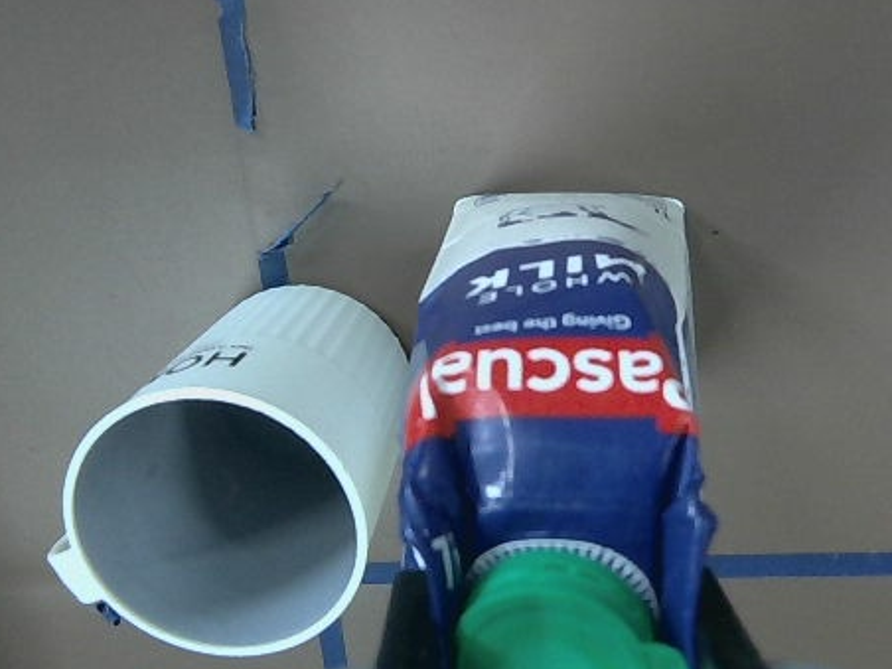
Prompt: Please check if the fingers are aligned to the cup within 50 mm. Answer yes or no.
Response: no

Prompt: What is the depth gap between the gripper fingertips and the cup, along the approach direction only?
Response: 152 mm

